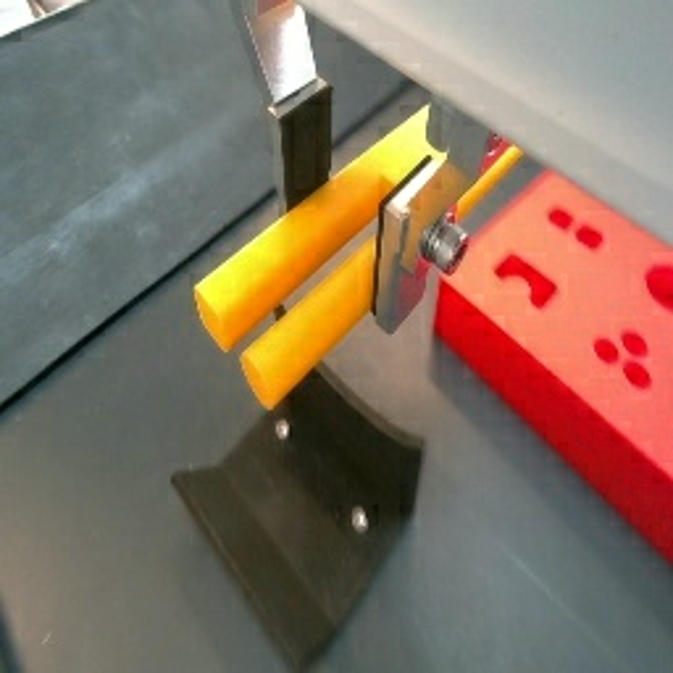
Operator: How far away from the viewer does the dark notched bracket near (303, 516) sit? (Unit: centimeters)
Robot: 27.4 cm
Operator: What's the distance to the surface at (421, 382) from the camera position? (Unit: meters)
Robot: 0.329 m
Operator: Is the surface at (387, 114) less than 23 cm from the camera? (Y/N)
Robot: N
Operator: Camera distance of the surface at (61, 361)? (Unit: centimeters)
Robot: 36.6 cm
